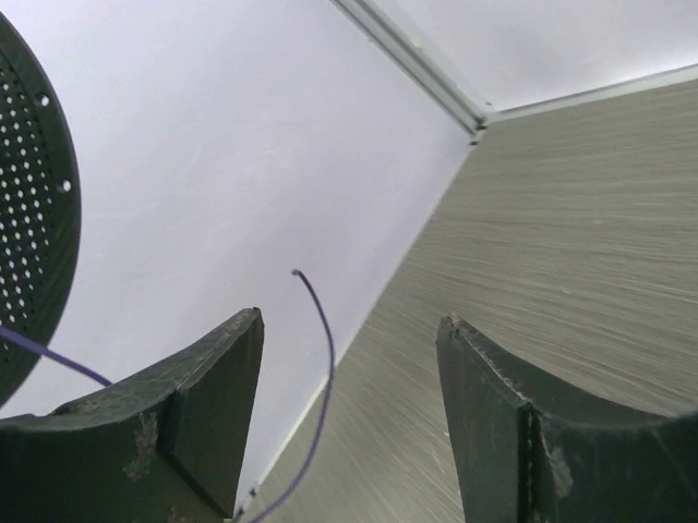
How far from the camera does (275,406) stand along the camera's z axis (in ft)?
2.321

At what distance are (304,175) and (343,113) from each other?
0.107m

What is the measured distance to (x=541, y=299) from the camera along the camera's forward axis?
0.415 m

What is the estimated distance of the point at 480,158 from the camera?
2.116ft

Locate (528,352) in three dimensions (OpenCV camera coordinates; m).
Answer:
(0.151, 0.077, 0.393)

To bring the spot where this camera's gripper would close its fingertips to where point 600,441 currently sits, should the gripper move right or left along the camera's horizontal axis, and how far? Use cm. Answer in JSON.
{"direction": "right", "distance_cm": 2.8}

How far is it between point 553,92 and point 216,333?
60.5 centimetres

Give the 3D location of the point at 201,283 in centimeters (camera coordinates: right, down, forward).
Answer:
(-20.1, 3.1, 64.6)

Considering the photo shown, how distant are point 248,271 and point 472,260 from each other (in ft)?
1.030

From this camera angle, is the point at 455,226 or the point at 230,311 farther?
the point at 230,311

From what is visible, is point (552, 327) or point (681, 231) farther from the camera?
point (552, 327)

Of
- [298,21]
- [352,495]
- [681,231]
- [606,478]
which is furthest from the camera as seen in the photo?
[298,21]

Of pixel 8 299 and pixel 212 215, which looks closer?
pixel 8 299

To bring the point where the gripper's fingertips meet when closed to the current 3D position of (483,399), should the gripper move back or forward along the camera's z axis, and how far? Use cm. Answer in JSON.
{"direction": "back", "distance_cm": 5.2}

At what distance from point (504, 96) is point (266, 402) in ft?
1.849

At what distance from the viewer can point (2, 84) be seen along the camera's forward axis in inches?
6.26

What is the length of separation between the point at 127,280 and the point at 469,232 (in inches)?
17.21

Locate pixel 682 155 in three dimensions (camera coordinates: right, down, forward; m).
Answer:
(0.274, -0.088, 0.380)

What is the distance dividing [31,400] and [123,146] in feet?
1.111

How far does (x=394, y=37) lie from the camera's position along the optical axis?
0.675m

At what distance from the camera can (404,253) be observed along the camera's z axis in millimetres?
673

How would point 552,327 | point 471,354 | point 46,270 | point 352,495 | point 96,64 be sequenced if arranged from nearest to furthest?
point 471,354, point 46,270, point 552,327, point 352,495, point 96,64

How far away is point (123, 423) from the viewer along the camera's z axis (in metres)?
0.064

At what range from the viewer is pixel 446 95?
2.365ft

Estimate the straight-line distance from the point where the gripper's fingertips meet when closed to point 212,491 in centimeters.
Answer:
6.4

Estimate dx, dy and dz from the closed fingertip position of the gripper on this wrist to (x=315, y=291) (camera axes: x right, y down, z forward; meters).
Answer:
(-0.049, 0.025, 0.558)

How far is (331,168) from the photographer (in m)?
0.691
